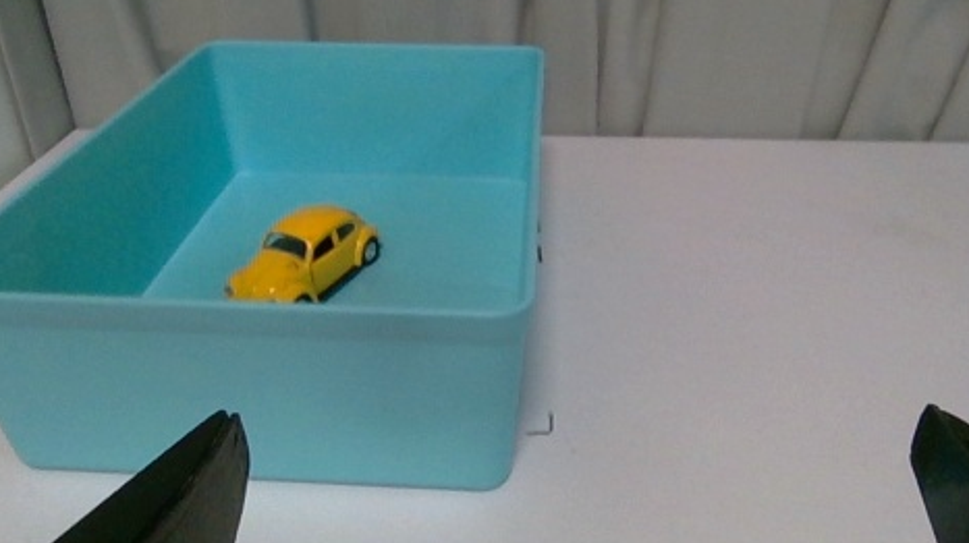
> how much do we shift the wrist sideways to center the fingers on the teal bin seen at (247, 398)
Left 11 cm.
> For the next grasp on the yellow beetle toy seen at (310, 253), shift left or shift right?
Left.
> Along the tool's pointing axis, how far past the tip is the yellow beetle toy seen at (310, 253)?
32 cm.
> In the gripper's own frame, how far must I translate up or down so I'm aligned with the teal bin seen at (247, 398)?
Down 15 cm.
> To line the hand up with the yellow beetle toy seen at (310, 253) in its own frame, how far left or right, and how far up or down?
Left 11 cm; down 17 cm.
